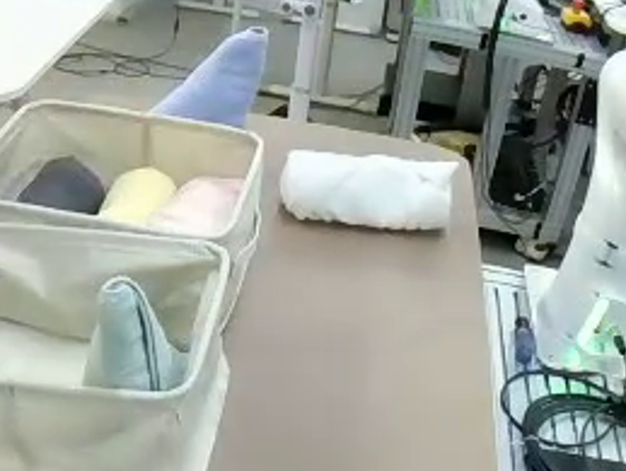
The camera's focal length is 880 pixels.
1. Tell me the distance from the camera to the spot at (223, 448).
approximately 744 mm
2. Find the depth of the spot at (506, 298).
approximately 1279 mm
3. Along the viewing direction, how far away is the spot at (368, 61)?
approximately 4159 mm
